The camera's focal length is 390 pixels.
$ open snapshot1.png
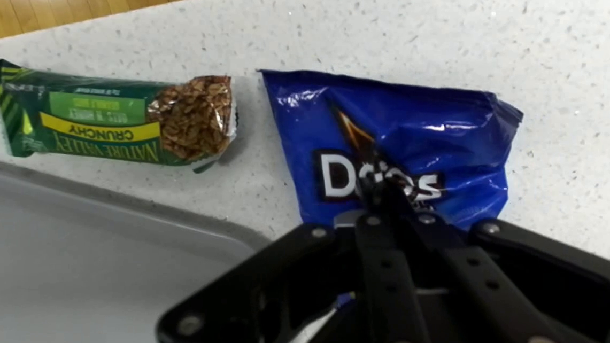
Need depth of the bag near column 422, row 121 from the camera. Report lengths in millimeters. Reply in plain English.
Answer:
I'd estimate 151 mm.
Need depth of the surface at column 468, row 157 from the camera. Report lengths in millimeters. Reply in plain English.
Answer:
It's roughly 154 mm from the lens.
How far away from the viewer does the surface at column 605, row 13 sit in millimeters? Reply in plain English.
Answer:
169 mm, roughly.
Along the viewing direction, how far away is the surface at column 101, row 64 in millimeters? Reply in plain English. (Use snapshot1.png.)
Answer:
That's 213 mm.
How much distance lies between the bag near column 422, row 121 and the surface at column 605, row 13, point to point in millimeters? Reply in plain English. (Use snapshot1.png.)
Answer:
~102 mm
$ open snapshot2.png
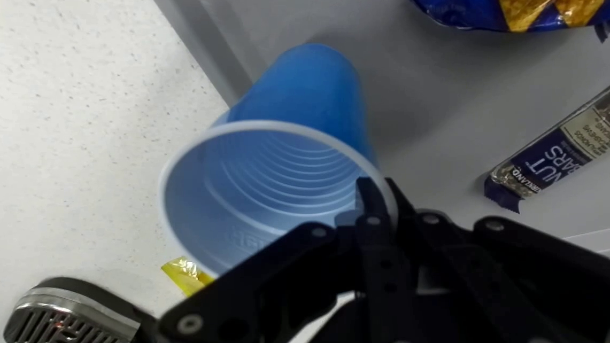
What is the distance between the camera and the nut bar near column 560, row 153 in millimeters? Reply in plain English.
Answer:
275 mm or so.
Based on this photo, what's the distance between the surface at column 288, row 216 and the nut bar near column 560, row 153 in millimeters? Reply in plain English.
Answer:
Just about 204 mm.
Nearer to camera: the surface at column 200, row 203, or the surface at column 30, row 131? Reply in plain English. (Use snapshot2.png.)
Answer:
Should be the surface at column 200, row 203.
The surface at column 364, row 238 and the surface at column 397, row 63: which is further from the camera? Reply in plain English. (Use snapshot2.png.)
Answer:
The more distant is the surface at column 397, row 63.
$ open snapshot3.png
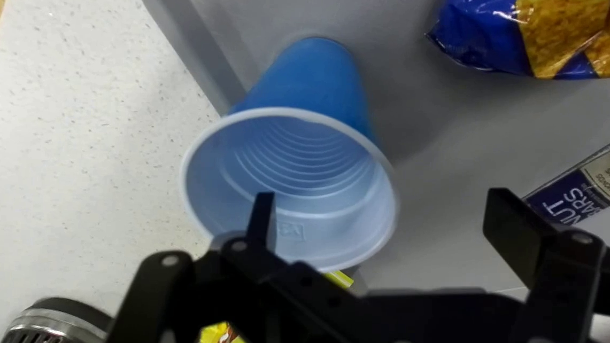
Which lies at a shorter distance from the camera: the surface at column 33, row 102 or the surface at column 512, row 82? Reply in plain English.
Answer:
That would be the surface at column 512, row 82.
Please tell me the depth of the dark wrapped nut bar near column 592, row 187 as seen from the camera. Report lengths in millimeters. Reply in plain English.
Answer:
Around 258 mm.
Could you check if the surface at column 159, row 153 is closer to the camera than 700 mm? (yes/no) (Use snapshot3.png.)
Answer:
Yes
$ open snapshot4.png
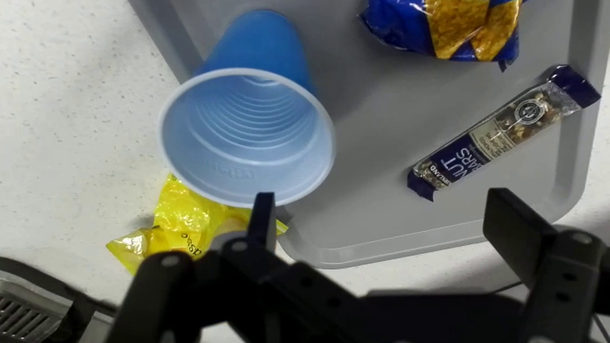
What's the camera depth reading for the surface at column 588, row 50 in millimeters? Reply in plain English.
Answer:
Estimated at 281 mm.
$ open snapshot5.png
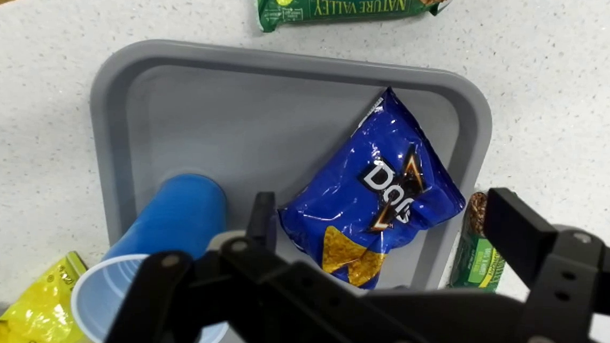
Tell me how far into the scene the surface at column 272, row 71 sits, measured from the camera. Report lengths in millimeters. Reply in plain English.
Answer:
282 mm from the camera.
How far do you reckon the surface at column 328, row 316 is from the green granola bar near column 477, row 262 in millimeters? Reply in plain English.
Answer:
My estimate is 325 mm.
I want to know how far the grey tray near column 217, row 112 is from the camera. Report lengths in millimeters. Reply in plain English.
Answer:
Roughly 303 mm from the viewpoint.
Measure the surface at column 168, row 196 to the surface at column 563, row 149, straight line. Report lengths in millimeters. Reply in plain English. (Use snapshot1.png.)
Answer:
Approximately 220 mm.
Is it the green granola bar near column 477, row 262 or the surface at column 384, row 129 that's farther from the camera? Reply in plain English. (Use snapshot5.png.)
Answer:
The more distant is the green granola bar near column 477, row 262.
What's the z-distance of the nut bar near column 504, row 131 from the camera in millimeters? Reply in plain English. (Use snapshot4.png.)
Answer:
Looks like 321 mm.
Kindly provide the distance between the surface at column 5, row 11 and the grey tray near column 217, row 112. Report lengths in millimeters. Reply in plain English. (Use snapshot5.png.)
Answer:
Looks like 155 mm.
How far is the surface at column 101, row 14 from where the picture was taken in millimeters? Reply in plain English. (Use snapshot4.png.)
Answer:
I'd say 277 mm.
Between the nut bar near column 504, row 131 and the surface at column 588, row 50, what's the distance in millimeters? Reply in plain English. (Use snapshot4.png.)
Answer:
Straight line: 80 mm.
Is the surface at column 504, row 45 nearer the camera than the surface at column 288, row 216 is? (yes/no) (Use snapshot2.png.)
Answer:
No
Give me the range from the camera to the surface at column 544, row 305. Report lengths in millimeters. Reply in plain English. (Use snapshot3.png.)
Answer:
Looks like 80 mm.
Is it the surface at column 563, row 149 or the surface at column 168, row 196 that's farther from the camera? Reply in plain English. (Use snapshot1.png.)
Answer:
The farther one is the surface at column 168, row 196.
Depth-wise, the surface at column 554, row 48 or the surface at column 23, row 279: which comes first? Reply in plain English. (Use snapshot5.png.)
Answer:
The surface at column 554, row 48 is nearer.
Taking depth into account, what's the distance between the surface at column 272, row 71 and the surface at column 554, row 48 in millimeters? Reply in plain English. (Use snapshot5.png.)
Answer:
Estimated: 214 mm.
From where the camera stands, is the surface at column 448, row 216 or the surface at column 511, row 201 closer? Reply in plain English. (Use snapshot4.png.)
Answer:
The surface at column 511, row 201, it seems.
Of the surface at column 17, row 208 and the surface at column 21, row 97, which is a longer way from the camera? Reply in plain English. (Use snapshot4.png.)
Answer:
My answer is the surface at column 17, row 208.
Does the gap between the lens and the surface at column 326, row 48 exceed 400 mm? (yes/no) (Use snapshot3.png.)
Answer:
No
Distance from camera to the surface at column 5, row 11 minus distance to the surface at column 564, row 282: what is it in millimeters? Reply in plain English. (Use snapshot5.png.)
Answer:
Roughly 177 mm farther from the camera.
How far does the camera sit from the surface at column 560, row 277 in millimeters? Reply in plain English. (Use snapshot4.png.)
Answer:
I'd estimate 89 mm.
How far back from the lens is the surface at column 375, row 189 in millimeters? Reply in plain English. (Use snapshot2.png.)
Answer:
Maybe 150 mm.
